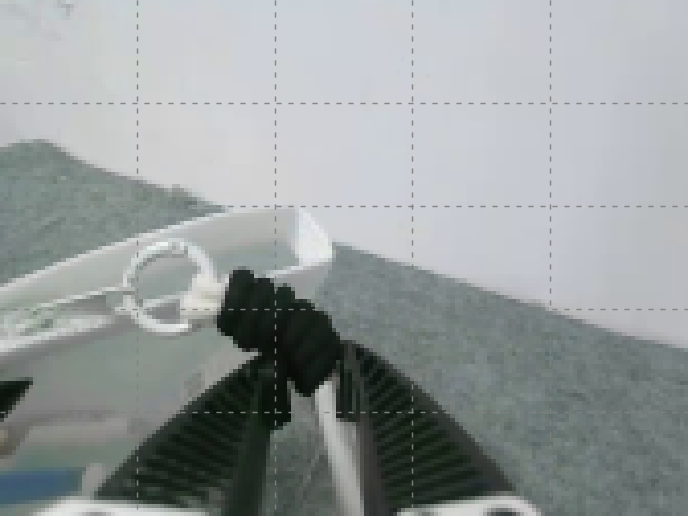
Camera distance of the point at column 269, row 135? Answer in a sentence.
The point at column 269, row 135 sits about 52 centimeters away.
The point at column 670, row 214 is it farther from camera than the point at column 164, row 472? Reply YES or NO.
YES
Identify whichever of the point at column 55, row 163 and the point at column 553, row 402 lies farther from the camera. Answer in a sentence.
That would be the point at column 55, row 163.
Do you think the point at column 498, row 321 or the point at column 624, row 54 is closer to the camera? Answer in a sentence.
The closer one is the point at column 624, row 54.
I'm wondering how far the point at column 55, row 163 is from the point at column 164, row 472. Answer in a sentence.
My estimate is 70 centimeters.
